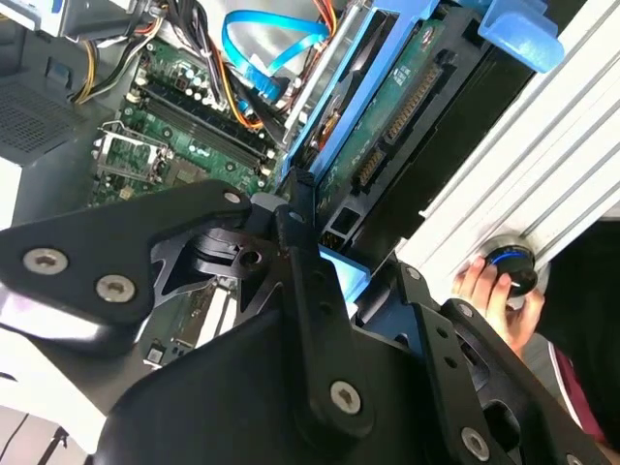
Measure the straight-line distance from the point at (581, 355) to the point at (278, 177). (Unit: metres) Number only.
0.681
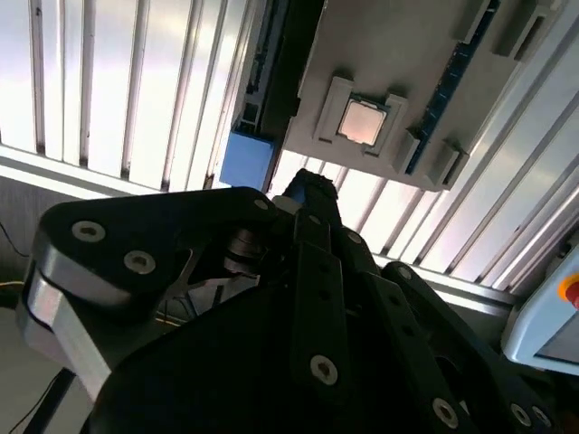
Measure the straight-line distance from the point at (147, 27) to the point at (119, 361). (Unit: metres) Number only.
0.292
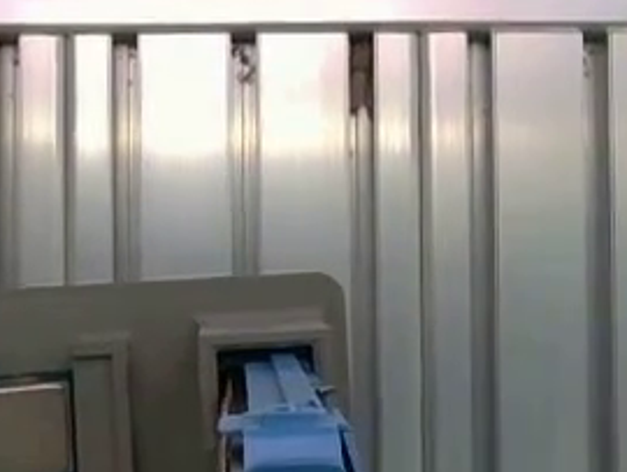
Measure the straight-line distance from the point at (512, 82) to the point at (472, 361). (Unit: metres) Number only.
0.095
